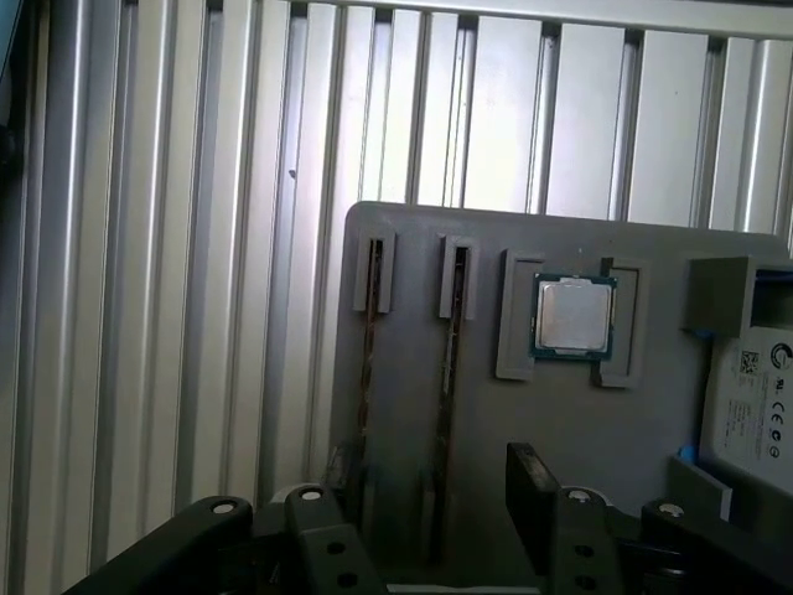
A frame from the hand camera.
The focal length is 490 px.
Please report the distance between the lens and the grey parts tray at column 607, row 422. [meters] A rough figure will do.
It's roughly 0.23 meters from the lens.
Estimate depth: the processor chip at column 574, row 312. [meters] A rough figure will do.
Estimated at 0.21 meters.
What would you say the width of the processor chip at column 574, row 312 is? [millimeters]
Probably around 34 millimeters.
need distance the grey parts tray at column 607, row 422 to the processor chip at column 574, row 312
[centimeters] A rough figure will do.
Around 6 centimeters, point to point.
